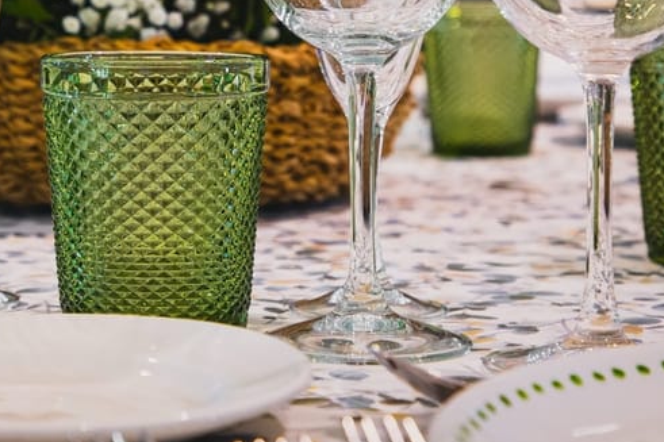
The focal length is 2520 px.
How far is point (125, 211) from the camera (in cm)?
92.1
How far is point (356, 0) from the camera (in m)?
0.93
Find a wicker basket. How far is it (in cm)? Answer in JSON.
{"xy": [22, 123], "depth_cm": 120.2}
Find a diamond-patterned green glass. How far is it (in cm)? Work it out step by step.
Pixel: (154, 180)
Endpoints: (149, 53), (162, 315)
Apparent size = sqrt((162 - 149)**2 + (315 - 53)**2) = 262 px
Actual size ~ 9.6 cm
Distance = focal length * actual size / apparent size = 2520 * 9.6 / 262 = 92.3 cm
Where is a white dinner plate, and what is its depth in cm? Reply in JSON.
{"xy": [23, 381], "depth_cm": 83.2}
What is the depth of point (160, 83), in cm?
95.5
